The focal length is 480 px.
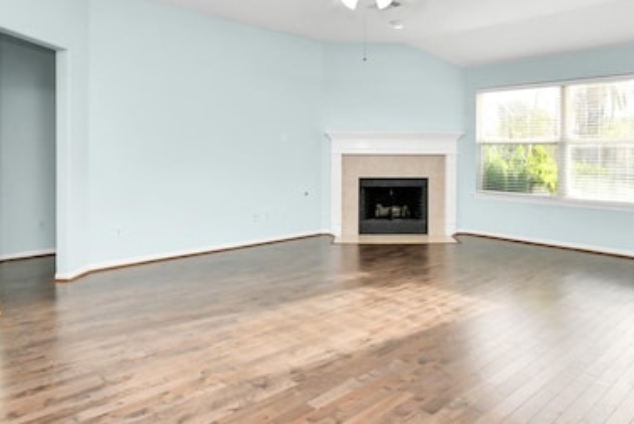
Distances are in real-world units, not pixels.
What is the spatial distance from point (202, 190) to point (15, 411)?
11.1ft

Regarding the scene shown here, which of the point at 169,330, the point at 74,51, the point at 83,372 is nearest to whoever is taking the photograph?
the point at 83,372

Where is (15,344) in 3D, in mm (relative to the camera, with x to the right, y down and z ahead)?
(-1771, 761, 3344)

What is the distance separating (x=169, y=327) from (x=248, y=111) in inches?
124

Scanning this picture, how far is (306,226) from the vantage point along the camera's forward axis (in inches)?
263

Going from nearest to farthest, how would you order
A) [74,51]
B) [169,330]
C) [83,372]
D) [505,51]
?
[83,372] < [169,330] < [74,51] < [505,51]

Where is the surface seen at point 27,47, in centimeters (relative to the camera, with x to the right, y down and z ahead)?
(-313, -184, 568)

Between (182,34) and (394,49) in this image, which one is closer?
(182,34)

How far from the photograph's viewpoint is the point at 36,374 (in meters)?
2.90

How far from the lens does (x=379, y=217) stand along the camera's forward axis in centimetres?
686

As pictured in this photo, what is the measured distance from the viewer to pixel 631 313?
336 centimetres

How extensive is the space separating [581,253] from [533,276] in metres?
1.39

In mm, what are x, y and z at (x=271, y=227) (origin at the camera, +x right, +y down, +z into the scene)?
(-524, 167, 6328)

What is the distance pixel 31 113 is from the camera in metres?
5.78

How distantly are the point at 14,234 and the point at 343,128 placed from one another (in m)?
3.94

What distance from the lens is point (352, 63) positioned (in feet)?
21.3

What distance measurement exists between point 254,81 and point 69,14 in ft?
6.73

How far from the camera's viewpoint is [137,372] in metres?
2.84

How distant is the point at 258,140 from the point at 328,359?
371 centimetres

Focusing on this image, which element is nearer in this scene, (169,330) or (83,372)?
(83,372)

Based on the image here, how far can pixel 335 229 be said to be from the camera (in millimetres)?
6692

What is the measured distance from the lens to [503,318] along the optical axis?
338cm
